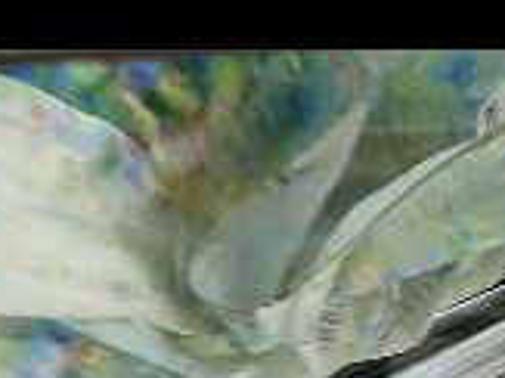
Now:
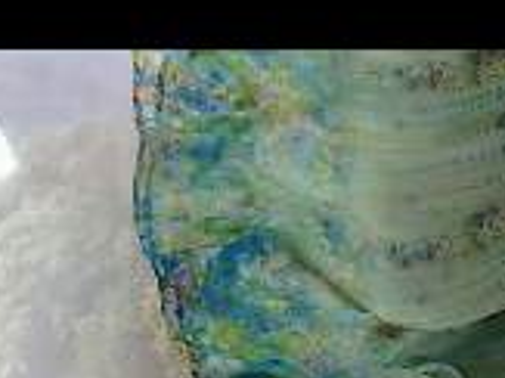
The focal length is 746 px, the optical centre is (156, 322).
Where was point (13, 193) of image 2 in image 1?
out of view
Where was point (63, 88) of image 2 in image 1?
out of view
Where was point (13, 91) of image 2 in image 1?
out of view
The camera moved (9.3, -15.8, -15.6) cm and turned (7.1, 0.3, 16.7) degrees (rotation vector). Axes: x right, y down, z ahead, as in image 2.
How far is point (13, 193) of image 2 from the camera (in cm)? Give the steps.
In image 1: out of view, so can't triangulate
Estimated depth: about 60.7 cm
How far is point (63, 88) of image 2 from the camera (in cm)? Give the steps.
In image 1: out of view, so can't triangulate
Estimated depth: about 65.4 cm
